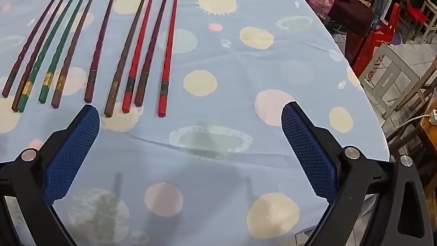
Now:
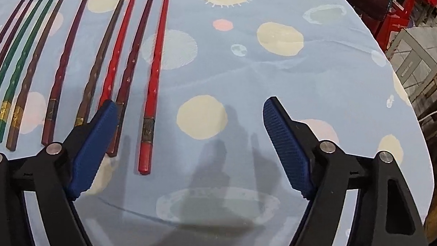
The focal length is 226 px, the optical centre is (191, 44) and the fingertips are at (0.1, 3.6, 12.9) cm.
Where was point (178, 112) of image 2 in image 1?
[184, 79]
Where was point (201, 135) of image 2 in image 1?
[199, 93]
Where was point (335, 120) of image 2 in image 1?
[294, 92]
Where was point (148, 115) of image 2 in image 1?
[164, 80]
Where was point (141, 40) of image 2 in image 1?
[157, 34]
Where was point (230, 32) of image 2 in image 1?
[220, 32]
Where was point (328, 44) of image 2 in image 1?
[294, 43]
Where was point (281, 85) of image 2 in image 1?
[255, 67]
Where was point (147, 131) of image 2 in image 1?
[164, 89]
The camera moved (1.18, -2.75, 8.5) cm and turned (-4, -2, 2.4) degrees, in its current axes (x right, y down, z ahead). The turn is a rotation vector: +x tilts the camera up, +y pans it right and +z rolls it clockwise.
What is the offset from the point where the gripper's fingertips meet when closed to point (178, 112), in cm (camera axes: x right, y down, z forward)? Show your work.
In image 1: (184, 79)
Lens distortion: small
With the camera's turn undone = (184, 79) rotated by (4, 2, -2.4) degrees = (193, 63)
Shift in y = 63 − 112 = -49 px
Pixels from centre = 63 − 44 = 19 px
Depth = (focal length × move down − pixels from centre × move ahead) ÷ shift = (226 × (-2.75) − 19 × 8.5) ÷ (-49) = (-621.5 − 161.5) ÷ (-49) = -783 ÷ (-49) = 16.0 cm
Right of the camera ≈ -0.9 cm
Down from the camera ≈ 5.0 cm
From the fingertips = (right, down, depth) − fingertips = (-0.9, 5.0, 16.0) − (0.1, 3.6, 12.9) = (-1.0, 1.4, 3.1) cm
Between the fingers? no
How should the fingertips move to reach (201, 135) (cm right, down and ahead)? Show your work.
In image 1: (199, 93)
Lens distortion: small
With the camera's turn undone = (199, 93) rotated by (4, 2, -2.4) degrees = (208, 76)
Shift in y = 76 − 135 = -59 px
Pixels from centre = 76 − 44 = 32 px
Depth = (focal length × move down − pixels from centre × move ahead) ÷ shift = (226 × (-2.75) − 32 × 8.5) ÷ (-59) = (-621.5 − 272) ÷ (-59) = -893.5 ÷ (-59) = 15.1 cm
Right of the camera ≈ 0.7 cm
Down from the camera ≈ 6.5 cm
From the fingertips = (right, down, depth) − fingertips = (0.7, 6.5, 15.1) − (0.1, 3.6, 12.9) = (0.6, 2.9, 2.2) cm
Between the fingers? no
